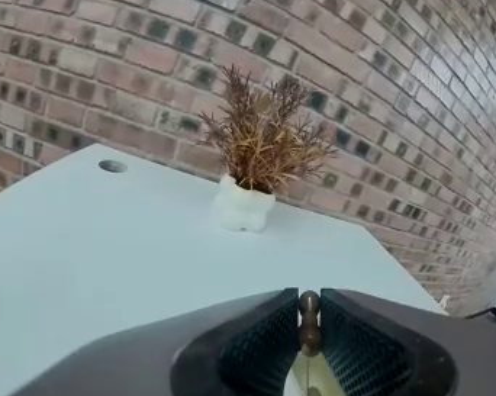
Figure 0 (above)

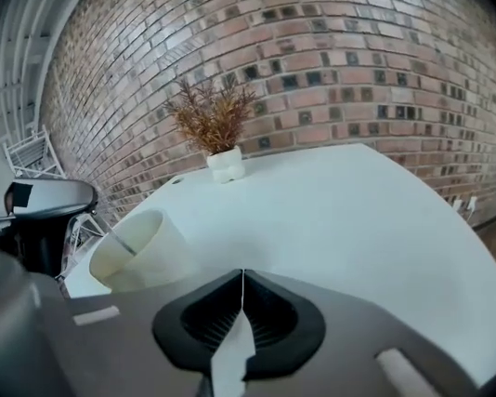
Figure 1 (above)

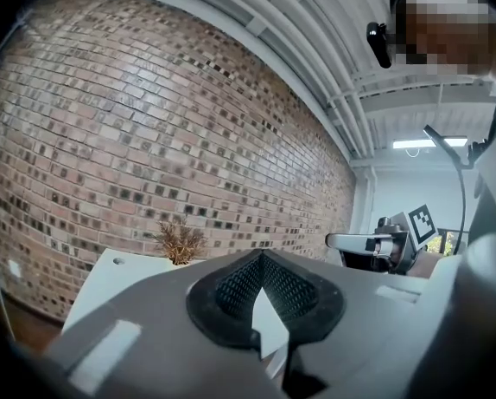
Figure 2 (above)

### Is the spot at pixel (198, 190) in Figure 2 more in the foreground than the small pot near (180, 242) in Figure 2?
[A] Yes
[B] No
B

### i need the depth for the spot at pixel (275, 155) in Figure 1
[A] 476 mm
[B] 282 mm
A

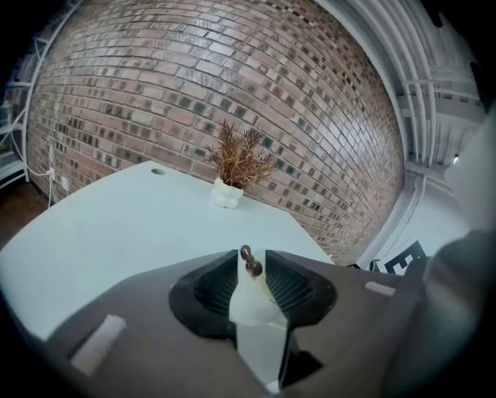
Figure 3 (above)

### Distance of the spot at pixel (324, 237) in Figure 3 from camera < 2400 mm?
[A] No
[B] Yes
B

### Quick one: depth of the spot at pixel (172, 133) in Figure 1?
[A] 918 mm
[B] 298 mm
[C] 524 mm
C

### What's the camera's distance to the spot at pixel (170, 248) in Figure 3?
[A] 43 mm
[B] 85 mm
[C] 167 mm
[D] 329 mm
C

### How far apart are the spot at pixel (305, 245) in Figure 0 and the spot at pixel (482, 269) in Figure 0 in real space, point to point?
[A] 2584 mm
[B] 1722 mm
B

